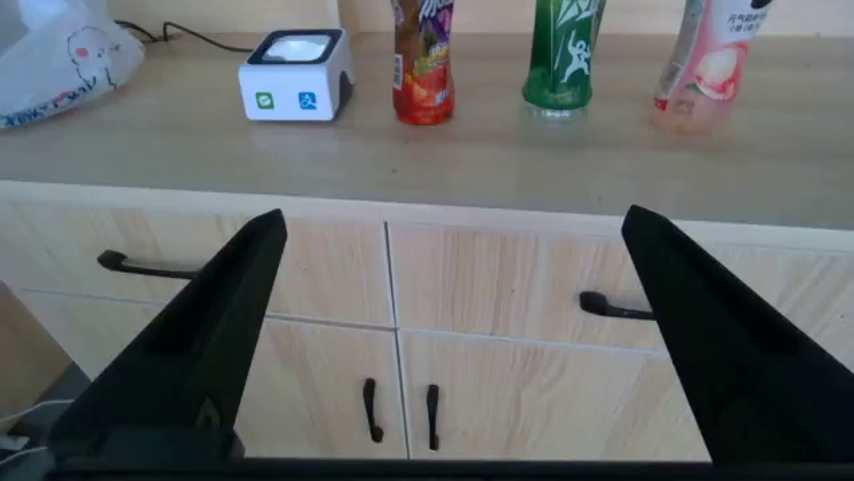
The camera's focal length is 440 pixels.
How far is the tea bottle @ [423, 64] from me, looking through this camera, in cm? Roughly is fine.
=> about 42 cm
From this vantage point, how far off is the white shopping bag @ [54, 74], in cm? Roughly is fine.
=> about 50 cm
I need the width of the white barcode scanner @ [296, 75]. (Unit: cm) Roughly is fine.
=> about 12 cm
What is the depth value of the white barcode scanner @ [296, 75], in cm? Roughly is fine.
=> about 45 cm
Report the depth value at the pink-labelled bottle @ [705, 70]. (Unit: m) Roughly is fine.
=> about 0.39 m
